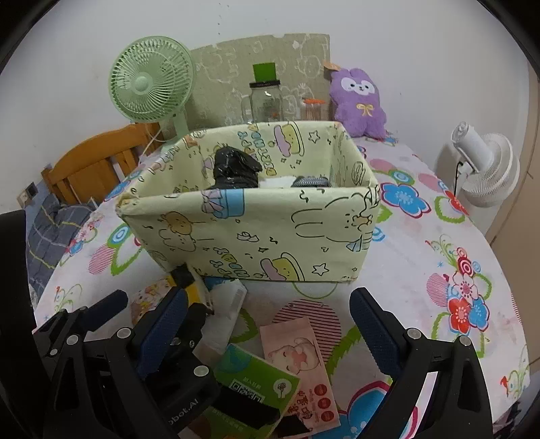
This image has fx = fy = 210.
Compute the depth of the green packet @ (249, 381) in camera coordinates. Roughly is fine. Answer in a sentence.

The green packet @ (249, 381) has a depth from the camera of 4 in.

Say the depth of the green fan @ (152, 87). Roughly is fine. Answer in a sentence.

The camera's distance to the green fan @ (152, 87) comes out to 12 in.

How far is it from the green fan @ (152, 87) over to the point at (328, 399)? Roughly is fine. Answer in a sentence.

A string stretched from the green fan @ (152, 87) to the point at (328, 399) would measure 21 in.

the depth at the purple plush toy @ (357, 102)? Roughly is fine. Answer in a sentence.

The purple plush toy @ (357, 102) is at a depth of 15 in.

From the camera, how far is the pink packet @ (300, 358)? Roughly is fine. Answer in a sentence.

The pink packet @ (300, 358) lies at roughly 5 in from the camera.

What distance is there between the purple plush toy @ (357, 102) and the green packet @ (249, 381)? Roughly is fine. Answer in a sentence.

The green packet @ (249, 381) lies at a distance from the purple plush toy @ (357, 102) of about 21 in.

Compute the norm of the vector from the point at (141, 347) to the pink packet @ (300, 358). Roughly is fine. Answer in a sentence.

Measured in 3D, the distance from the point at (141, 347) to the pink packet @ (300, 358) is 4 in.

Depth of the point at (328, 399) from the viewer? Roughly is fine. Answer in a sentence.

From the lens, the point at (328, 399) is about 4 in away.

